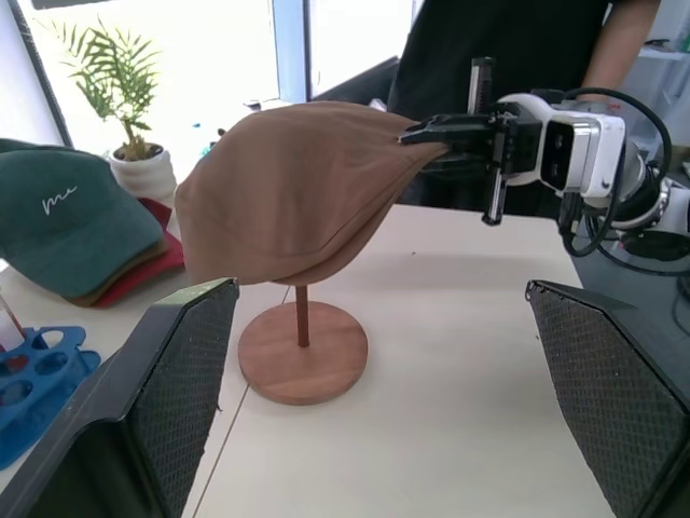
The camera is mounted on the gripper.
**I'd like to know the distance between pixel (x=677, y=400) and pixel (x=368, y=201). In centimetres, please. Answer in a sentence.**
The vector from pixel (x=677, y=400) to pixel (x=368, y=201) has a length of 25.3cm.

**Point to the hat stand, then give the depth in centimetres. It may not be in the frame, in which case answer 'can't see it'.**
(x=303, y=350), 45.5cm

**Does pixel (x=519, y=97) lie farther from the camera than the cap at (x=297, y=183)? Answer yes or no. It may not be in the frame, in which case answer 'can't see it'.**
Yes

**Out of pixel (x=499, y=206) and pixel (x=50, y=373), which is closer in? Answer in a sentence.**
Between pixel (x=499, y=206) and pixel (x=50, y=373), the one closer to the camera is pixel (x=499, y=206).

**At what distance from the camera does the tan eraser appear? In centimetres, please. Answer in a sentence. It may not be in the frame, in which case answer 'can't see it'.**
can't see it

